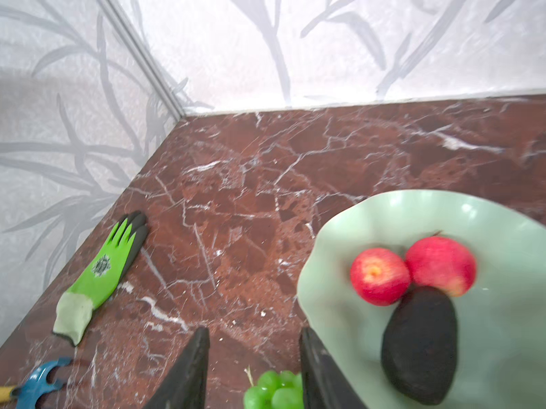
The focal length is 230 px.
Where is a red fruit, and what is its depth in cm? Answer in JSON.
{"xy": [381, 280], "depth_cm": 22.9}
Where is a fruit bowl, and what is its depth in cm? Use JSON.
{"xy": [522, 320], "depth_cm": 20.2}
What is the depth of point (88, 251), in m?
0.521
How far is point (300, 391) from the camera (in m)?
0.135
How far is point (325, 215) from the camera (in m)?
0.355
